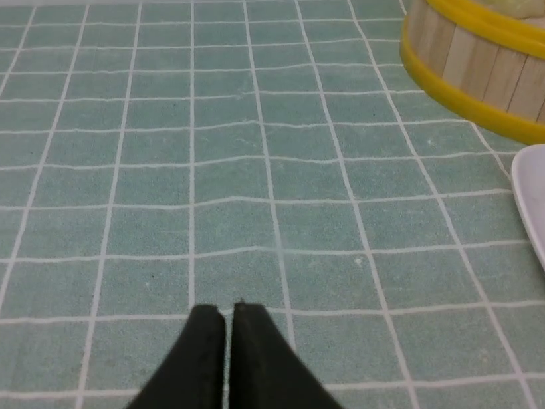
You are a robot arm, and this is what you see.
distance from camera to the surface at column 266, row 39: 49 cm
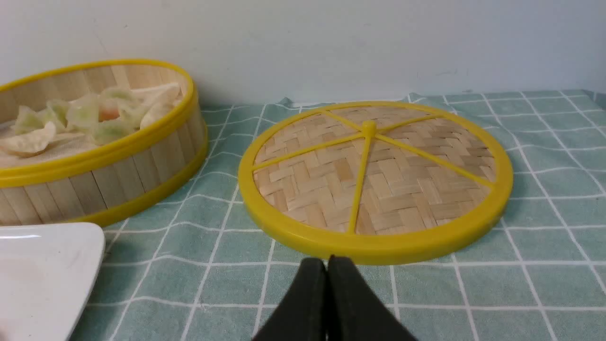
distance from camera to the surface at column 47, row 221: 37 cm
